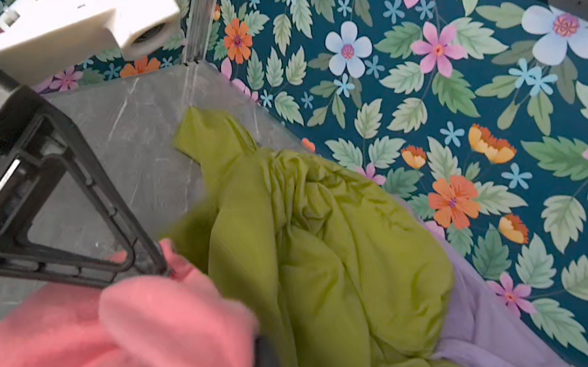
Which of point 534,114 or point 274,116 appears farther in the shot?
point 274,116

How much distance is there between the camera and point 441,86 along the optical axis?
0.651 m

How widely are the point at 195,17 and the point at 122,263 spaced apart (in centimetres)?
82.4

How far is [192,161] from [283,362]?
382 mm

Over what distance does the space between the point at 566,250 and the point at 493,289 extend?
0.115 metres

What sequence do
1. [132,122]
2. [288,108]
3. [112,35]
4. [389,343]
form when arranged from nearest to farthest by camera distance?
[112,35], [389,343], [132,122], [288,108]

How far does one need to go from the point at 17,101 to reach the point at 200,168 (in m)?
0.514

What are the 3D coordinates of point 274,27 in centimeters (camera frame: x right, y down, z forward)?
(-3.7, -28.0, 80.4)

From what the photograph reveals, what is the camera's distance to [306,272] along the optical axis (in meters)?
0.482

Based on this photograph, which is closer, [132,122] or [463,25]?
[463,25]

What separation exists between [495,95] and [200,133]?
0.410 meters

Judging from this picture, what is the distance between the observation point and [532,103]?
589mm

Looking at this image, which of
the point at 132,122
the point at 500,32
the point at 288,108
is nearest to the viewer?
the point at 500,32

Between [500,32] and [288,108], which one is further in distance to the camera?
[288,108]

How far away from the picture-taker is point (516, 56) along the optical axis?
57.9 cm

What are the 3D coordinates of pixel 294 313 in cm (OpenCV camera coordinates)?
(-0.2, 11.8, 46.9)

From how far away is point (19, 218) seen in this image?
172mm

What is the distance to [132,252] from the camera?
0.184 m

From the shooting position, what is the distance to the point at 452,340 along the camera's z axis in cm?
55.6

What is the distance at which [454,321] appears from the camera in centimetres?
58.8

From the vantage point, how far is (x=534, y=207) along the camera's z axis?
0.633m

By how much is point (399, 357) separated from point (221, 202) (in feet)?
0.823

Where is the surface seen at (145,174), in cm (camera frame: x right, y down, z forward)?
(-22.0, -1.4, 63.4)
